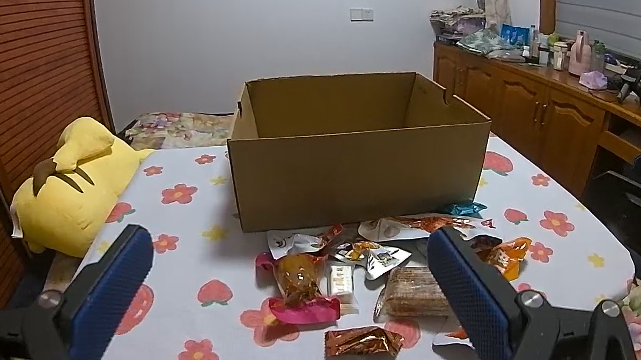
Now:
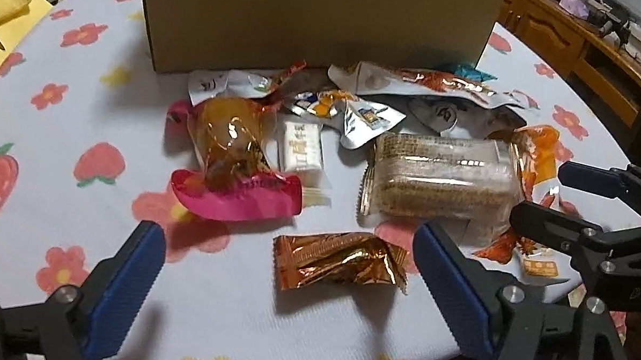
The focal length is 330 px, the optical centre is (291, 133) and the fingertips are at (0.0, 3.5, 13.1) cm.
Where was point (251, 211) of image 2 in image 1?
[312, 318]
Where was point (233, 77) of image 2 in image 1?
[297, 238]
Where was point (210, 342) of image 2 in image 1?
out of view
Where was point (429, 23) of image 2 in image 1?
[429, 182]
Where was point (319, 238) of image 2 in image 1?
[350, 330]
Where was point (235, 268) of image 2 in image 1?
[302, 348]
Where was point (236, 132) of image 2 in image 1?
[302, 276]
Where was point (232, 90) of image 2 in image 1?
[297, 247]
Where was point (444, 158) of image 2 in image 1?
[426, 280]
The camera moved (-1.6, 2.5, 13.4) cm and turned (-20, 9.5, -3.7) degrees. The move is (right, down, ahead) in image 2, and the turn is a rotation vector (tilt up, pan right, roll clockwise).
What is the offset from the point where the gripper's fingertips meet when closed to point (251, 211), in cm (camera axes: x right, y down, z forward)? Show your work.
In image 1: (312, 318)
Lens distortion: too large to triangulate
Depth by eye ≈ 15.7 cm
Right of the camera = (x - centre x) · depth / focal length = (251 - 291) · 15.7 / 330 = -1.9 cm
Down from the camera = (y - centre y) · depth / focal length = (211 - 133) · 15.7 / 330 = 3.7 cm
Offset = (right, down, depth) - fingertips = (-1.9, 3.7, 15.7) - (0.0, 3.5, 13.1) = (-1.9, 0.2, 2.6) cm
Is that point where the fingertips would close? no
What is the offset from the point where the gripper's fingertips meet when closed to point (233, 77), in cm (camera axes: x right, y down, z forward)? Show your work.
In image 1: (297, 238)
Lens distortion: too large to triangulate
Depth by eye ≈ 21.2 cm
Right of the camera = (x - centre x) · depth / focal length = (233 - 291) · 21.2 / 330 = -3.7 cm
Down from the camera = (y - centre y) · depth / focal length = (77 - 133) · 21.2 / 330 = -3.6 cm
Offset = (right, down, depth) - fingertips = (-3.7, -3.6, 21.2) - (0.0, 3.5, 13.1) = (-3.7, -7.1, 8.1) cm
Is that point where the fingertips would close? no
